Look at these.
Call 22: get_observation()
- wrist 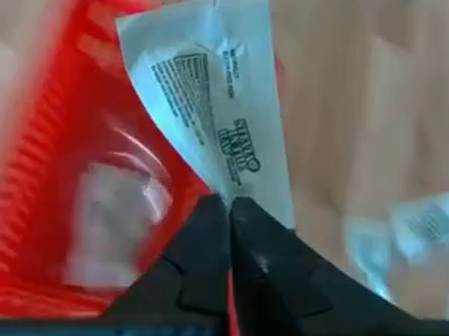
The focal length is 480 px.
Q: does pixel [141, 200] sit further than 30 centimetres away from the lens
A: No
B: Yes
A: A
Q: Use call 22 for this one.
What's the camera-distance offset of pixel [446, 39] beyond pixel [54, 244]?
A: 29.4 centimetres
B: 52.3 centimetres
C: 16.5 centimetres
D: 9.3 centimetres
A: C
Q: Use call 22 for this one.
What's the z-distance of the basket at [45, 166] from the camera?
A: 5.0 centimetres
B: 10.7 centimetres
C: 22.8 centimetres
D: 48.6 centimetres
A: C
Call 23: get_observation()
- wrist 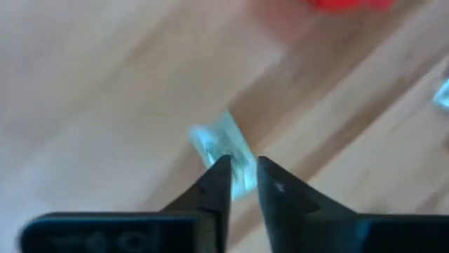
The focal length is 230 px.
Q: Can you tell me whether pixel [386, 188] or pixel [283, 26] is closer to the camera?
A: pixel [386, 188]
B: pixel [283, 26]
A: B
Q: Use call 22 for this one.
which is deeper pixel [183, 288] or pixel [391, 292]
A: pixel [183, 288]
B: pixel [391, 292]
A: B
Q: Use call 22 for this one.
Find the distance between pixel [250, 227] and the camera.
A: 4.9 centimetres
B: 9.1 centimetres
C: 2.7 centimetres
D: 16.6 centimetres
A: B
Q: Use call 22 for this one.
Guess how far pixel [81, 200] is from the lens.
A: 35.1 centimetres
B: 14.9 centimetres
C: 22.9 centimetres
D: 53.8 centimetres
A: C
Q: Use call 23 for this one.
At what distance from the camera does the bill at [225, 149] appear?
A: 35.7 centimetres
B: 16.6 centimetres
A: B
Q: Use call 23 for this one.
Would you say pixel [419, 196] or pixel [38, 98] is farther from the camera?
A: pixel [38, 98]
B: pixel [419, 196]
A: B
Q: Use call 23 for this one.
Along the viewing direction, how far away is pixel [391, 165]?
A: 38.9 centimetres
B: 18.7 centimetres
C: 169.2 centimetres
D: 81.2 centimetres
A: B
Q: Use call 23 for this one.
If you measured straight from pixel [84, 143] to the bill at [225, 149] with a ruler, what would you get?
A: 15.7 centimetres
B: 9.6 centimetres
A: B
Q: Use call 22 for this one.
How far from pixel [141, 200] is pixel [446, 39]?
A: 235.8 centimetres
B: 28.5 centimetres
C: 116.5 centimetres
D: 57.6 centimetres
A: B
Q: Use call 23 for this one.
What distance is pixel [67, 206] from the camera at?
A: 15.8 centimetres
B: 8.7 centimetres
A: A
